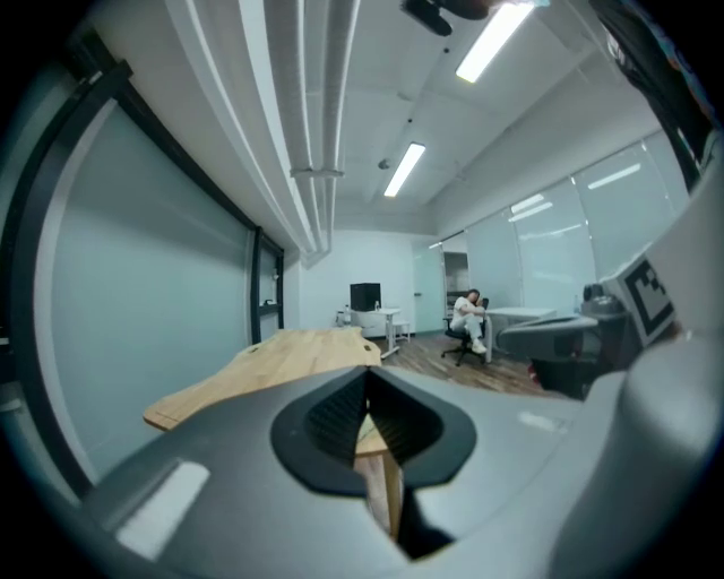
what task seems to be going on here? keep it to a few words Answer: unclear, the gripper isn't holding anything
Next, the distance between the seated person near <466, 321> and the table near <283, 355>. Answer in centimetres. Just the number. Answer: 260
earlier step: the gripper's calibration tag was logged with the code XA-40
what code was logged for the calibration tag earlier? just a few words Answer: it was XA-40
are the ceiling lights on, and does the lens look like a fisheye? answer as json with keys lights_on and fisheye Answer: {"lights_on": true, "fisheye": true}
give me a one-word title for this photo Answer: office
